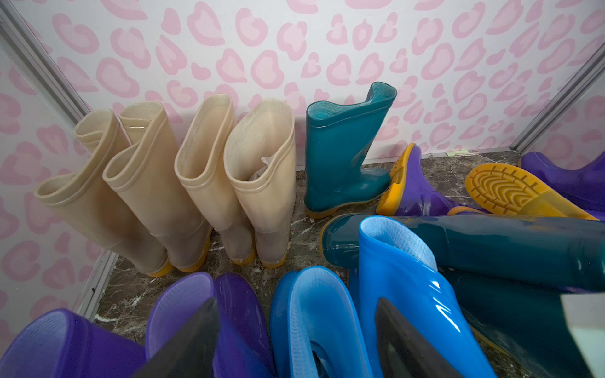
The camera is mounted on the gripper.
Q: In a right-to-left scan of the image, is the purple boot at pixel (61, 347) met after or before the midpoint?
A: After
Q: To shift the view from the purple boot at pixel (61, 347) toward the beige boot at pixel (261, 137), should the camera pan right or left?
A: Right
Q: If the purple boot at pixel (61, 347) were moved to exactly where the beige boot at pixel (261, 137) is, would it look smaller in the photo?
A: Yes
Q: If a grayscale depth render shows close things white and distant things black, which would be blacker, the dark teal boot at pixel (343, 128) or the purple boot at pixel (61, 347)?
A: The dark teal boot
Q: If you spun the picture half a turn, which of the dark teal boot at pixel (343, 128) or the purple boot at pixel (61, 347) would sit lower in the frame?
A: The dark teal boot
